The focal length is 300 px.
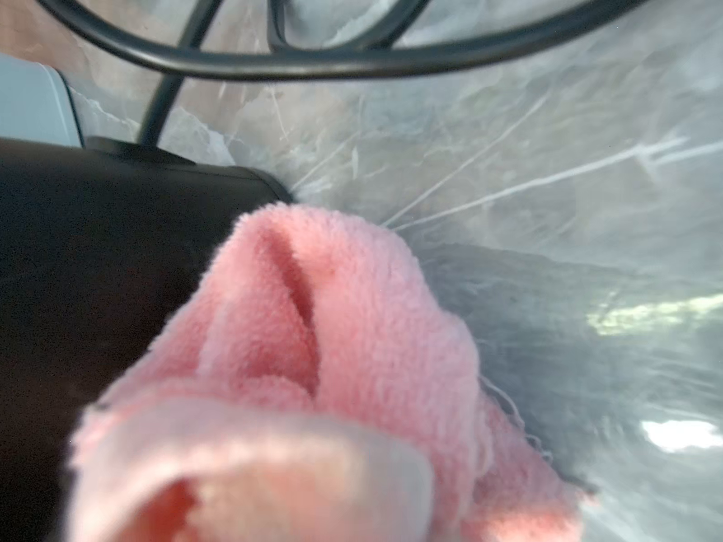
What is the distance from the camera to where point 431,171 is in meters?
0.112

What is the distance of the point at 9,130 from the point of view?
7.57 inches

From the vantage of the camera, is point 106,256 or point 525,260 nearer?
point 106,256

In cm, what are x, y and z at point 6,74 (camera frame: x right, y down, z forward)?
(-24.9, -12.8, 19.9)

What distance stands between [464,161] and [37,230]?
12.3 centimetres

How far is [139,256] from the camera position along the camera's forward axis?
82mm

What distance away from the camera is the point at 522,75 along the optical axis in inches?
3.79

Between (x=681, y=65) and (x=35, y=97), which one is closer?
(x=681, y=65)

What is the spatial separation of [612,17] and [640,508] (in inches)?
5.24

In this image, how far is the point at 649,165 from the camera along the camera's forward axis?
0.086 metres

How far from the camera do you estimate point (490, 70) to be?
0.100m

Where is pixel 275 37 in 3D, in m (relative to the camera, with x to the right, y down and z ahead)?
(-0.038, -0.097, 0.131)

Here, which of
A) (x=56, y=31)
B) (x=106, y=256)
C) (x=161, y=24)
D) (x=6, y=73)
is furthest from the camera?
(x=56, y=31)

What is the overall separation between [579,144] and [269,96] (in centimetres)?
12.7

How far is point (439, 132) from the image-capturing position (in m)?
0.109

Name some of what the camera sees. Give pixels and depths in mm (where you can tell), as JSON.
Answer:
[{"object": "matt dark side wall", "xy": [43, 258], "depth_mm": 68}, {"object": "cloth", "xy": [323, 351]}]

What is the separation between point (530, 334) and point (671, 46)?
0.268 ft

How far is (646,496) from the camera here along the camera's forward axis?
9.7cm
